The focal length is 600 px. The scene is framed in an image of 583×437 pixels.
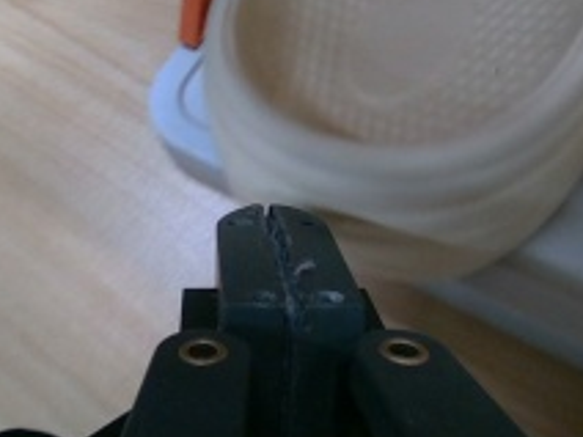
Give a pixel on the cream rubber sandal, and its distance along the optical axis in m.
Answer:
[466,48], 0.121 m

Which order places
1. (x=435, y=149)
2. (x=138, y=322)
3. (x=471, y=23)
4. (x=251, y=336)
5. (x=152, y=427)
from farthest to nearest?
(x=138, y=322), (x=471, y=23), (x=435, y=149), (x=251, y=336), (x=152, y=427)

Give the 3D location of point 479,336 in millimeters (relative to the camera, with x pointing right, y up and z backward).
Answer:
(44, -28, -147)

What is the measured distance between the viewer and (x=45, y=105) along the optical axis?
197mm

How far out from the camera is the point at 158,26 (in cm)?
20.5

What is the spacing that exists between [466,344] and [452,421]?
0.287 ft

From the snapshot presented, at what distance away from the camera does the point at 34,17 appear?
0.217 m

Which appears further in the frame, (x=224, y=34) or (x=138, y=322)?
(x=138, y=322)

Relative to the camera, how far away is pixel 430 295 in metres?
0.152

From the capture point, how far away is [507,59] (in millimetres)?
117

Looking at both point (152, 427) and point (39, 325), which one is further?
point (39, 325)

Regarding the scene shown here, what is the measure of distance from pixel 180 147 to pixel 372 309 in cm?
9.8

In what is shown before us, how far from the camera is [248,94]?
0.109 meters

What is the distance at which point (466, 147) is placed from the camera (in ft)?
0.326

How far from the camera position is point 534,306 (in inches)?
5.57

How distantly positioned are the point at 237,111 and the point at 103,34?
123mm

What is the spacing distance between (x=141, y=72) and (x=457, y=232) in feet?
0.415

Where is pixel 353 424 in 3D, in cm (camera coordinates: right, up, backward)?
(0.8, -2.7, -7.8)
